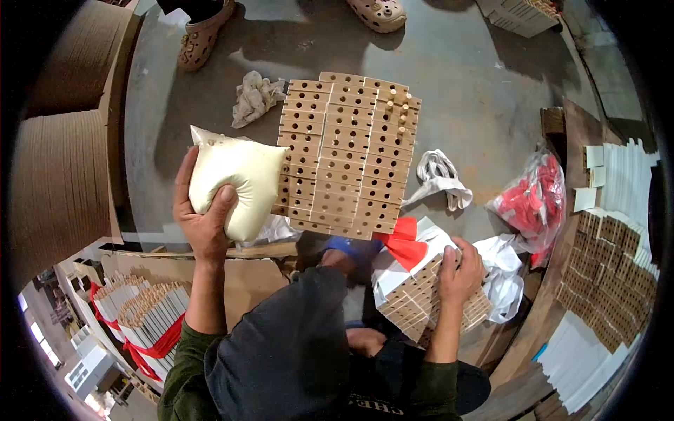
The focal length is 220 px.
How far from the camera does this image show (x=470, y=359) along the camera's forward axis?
66.1 centimetres

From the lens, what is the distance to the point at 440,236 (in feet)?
1.291

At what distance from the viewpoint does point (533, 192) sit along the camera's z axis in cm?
35.8

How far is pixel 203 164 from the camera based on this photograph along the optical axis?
0.180 meters

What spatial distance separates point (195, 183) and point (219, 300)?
0.167 metres

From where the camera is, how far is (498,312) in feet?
1.766

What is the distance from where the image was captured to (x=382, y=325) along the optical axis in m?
0.578

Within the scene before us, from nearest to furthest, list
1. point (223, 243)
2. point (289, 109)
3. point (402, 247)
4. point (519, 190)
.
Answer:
point (223, 243), point (289, 109), point (402, 247), point (519, 190)

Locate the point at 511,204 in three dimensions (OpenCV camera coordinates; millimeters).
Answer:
(425, -25, 403)

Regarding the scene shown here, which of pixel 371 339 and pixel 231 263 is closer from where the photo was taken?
pixel 231 263

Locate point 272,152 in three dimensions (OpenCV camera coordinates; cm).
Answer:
(-7.3, -7.0, 22.6)

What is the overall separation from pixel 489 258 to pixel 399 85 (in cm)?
47.0

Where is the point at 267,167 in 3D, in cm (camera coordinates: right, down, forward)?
(-7.5, -5.1, 21.7)

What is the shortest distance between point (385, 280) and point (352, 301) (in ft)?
0.728

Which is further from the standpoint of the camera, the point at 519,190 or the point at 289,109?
the point at 519,190

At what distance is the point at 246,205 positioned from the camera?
0.698 feet

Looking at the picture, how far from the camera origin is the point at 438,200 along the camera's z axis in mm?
476

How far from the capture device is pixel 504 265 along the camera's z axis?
440mm

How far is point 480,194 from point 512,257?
20.3 centimetres

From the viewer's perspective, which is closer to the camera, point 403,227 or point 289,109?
point 289,109

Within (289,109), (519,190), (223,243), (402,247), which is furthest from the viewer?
(519,190)

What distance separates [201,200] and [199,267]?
0.325 feet

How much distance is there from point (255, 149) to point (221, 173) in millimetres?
44
